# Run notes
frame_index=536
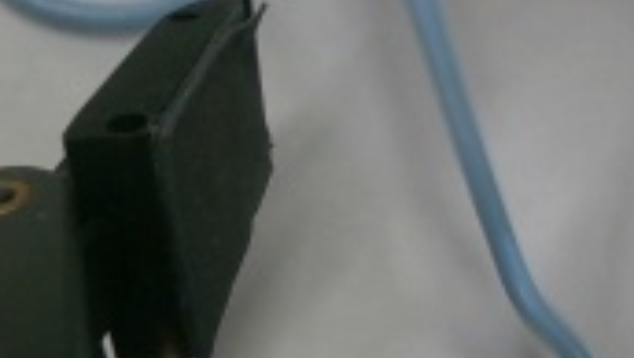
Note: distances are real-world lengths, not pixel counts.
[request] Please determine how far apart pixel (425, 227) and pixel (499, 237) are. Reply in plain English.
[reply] Around 14 mm.
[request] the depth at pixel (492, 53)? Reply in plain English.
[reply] That's 149 mm.
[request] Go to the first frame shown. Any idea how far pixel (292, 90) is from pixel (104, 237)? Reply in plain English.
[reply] 66 mm
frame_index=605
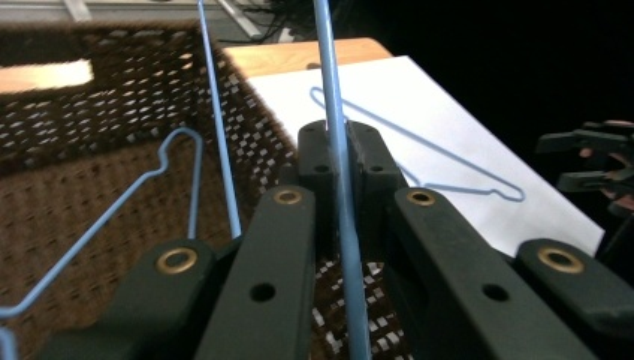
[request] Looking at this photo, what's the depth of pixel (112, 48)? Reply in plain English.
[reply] Pixel (112, 48) sits about 255 mm away.
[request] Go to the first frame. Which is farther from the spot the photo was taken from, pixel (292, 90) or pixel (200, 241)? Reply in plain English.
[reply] Pixel (292, 90) is more distant.
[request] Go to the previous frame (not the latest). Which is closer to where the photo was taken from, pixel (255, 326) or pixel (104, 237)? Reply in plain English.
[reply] Going with pixel (104, 237).
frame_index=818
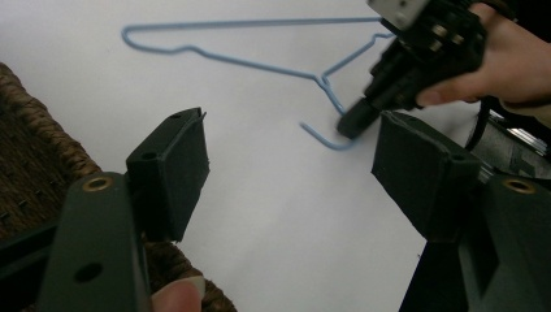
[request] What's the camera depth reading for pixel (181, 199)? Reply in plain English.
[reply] Maybe 89 mm.
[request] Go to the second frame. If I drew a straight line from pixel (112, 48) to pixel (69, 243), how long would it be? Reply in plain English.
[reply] Approximately 155 mm.
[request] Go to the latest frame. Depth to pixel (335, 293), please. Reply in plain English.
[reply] Roughly 213 mm from the viewpoint.
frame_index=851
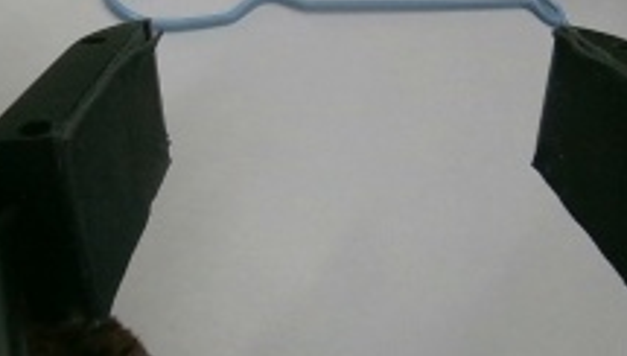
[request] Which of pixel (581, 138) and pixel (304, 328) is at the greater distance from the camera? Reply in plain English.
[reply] The farther one is pixel (304, 328).
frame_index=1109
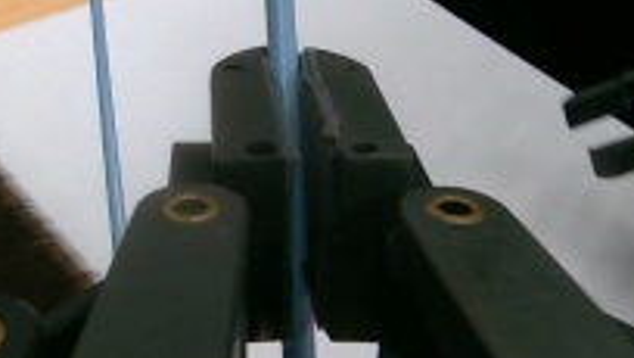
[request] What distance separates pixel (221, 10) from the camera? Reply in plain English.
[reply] Depth: 577 mm.
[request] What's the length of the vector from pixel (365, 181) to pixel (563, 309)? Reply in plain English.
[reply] About 30 mm.
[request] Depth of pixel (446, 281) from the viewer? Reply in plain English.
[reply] Roughly 70 mm.
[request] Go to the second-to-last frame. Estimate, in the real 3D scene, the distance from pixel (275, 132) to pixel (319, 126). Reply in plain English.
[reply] Approximately 19 mm.
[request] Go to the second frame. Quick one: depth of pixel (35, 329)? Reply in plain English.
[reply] 210 mm from the camera.
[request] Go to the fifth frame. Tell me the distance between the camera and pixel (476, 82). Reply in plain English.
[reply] About 626 mm from the camera.
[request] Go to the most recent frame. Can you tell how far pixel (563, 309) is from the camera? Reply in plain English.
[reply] About 67 mm from the camera.
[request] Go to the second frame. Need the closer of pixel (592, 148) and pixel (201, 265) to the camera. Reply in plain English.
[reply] Pixel (201, 265), by the look of it.
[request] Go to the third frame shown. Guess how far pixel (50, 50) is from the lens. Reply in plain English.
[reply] That's 261 mm.
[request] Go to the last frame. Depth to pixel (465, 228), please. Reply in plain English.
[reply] It's 79 mm away.
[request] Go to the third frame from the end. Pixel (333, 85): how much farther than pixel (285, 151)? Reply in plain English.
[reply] by 67 mm
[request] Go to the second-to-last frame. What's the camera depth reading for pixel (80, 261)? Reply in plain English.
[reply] It's 83 mm away.
